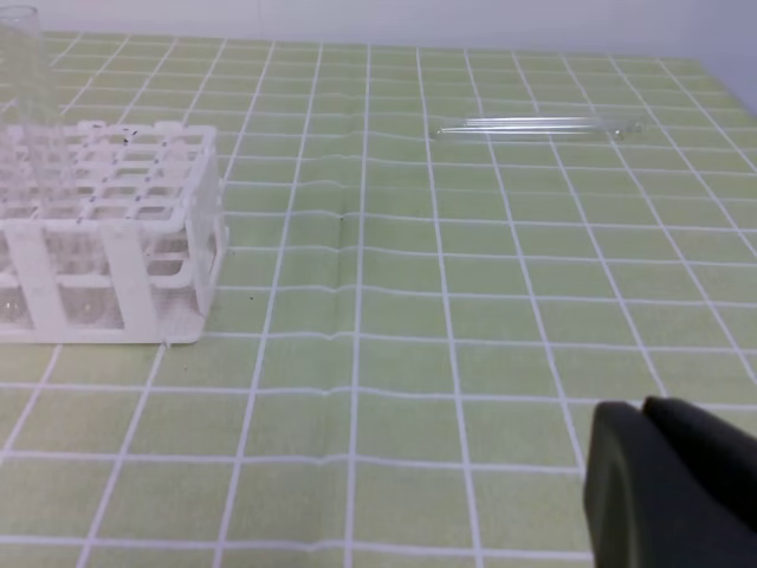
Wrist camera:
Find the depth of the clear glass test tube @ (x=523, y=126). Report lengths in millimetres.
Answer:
582 millimeters
